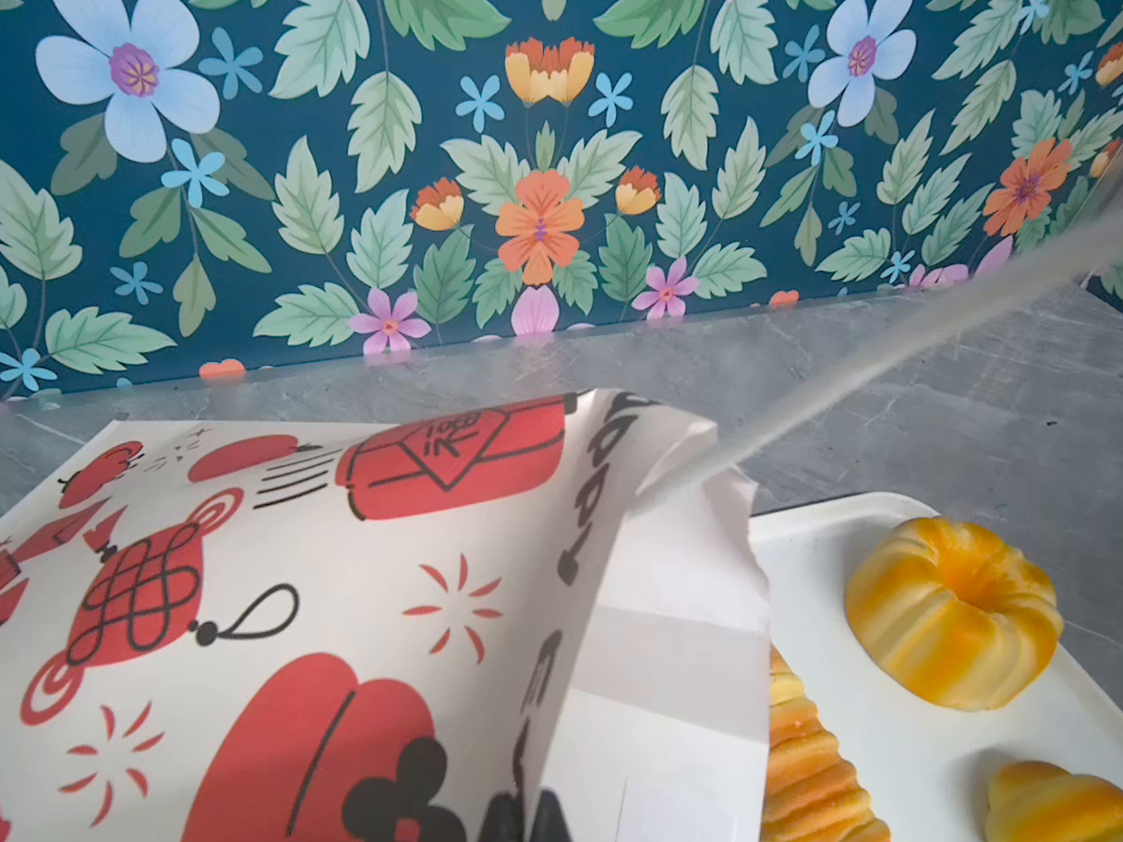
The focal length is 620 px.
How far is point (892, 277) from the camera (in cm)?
62.1
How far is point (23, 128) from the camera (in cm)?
35.2
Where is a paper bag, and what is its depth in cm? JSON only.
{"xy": [167, 778], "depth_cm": 13.6}
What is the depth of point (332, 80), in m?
0.382
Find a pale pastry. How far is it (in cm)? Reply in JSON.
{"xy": [955, 620], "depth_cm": 29.1}
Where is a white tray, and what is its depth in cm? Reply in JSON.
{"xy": [924, 751], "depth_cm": 29.6}
